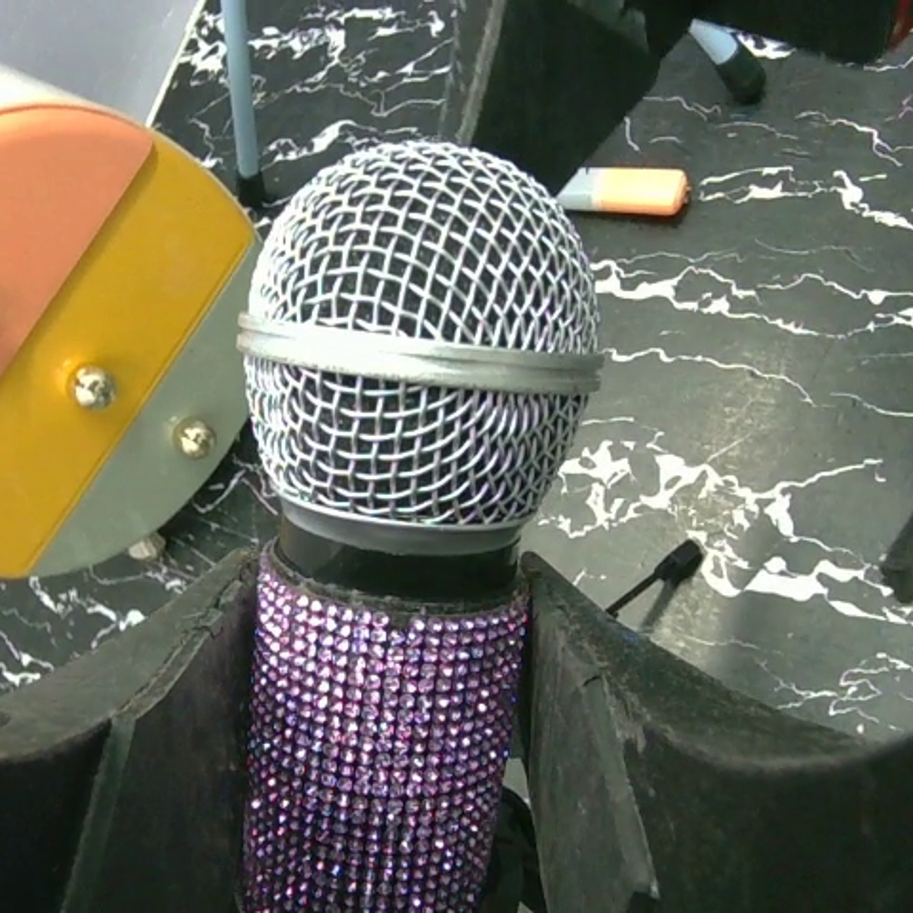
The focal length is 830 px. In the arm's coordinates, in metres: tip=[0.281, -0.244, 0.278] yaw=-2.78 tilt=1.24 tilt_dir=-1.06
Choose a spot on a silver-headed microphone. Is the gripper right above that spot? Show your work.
Silver-headed microphone: at (423, 364)
Going straight down, the gripper lands at: (386, 562)
Error right in the picture ≈ 0.027 m
Error up in the picture ≈ 0.012 m
Picture right, in the arm's axes = (cos(yaw), sin(yaw)) = (cos(-2.78), sin(-2.78)) = (-0.935, -0.354)
Picture up, in the arm's axes = (-sin(yaw), cos(yaw)) = (0.354, -0.935)
Move = error right · picture right + error up · picture up = 0.027 · (-0.935, -0.354) + 0.012 · (0.354, -0.935) = (-0.021, -0.021) m
Goal = tip + move = (0.281, -0.244) + (-0.021, -0.021) = (0.260, -0.265) m
Distance to move = √((-0.021)² + (-0.021)²) = 0.030 m
Lined up (within 0.02 m)? 0.030 ≥ 0.02, so no
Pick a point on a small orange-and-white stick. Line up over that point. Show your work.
Small orange-and-white stick: at (624, 187)
Going straight down, the gripper lands at: (386, 562)
Error right in the picture ≈ 0.025 m
Error up in the picture ≈ 0.246 m
Picture right, in the arm's axes = (cos(yaw), sin(yaw)) = (cos(-2.78), sin(-2.78)) = (-0.935, -0.354)
Picture up, in the arm's axes = (-sin(yaw), cos(yaw)) = (0.354, -0.935)
Move = error right · picture right + error up · picture up = 0.025 · (-0.935, -0.354) + 0.246 · (0.354, -0.935) = (0.064, -0.239) m
Goal = tip + move = (0.281, -0.244) + (0.064, -0.239) = (0.345, -0.483) m
Distance to move = √(0.064² + (-0.239)²) = 0.247 m
Already lined up (within 0.02 m)? 0.247 ≥ 0.02, so no
